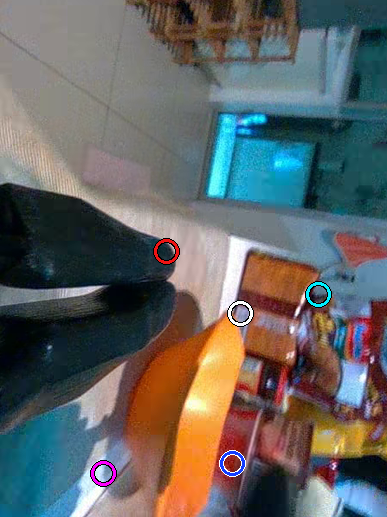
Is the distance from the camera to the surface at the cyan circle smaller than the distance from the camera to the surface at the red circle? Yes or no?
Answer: no
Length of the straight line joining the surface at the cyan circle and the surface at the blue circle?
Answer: Best guess: 11.4 inches.
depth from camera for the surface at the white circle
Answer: About 23.8 inches from the camera.
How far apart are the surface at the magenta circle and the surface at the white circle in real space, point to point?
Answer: Around 14.8 inches, point to point.
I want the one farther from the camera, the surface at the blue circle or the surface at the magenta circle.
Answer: The surface at the blue circle, I'd say.
